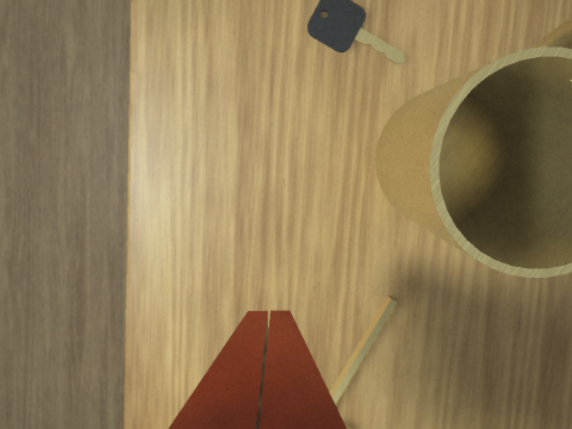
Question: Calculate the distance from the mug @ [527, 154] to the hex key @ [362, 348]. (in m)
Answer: 0.133 metres.

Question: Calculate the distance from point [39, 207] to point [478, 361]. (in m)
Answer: 0.815 metres.

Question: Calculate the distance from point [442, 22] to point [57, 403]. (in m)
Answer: 0.951 metres.

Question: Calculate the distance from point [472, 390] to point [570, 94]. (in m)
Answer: 0.177 metres.

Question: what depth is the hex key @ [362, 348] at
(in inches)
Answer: 10.7 inches.

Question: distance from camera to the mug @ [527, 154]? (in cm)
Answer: 23.9 centimetres.

